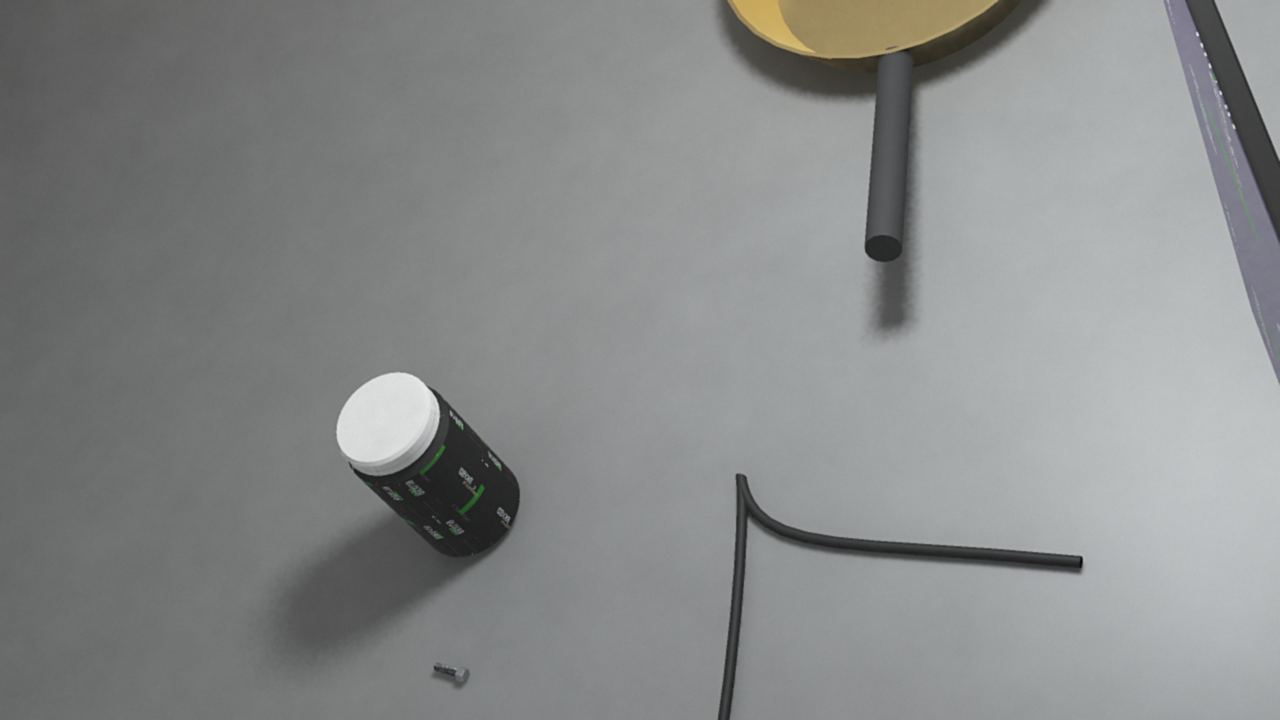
1. Estimate depth: the bolt @ (452, 671).
1179 mm
2. need distance the jar @ (427, 464) to point (1039, 190)
403 mm
3. From this vantage point, how far off is the jar @ (427, 464)?
1143 mm
4. How far is point (1039, 190) from where the picture was taken?
1200 mm
5. What's the depth to point (892, 553)?
1107 mm
6. What distance separates point (1211, 195) from the camera?
1150 mm
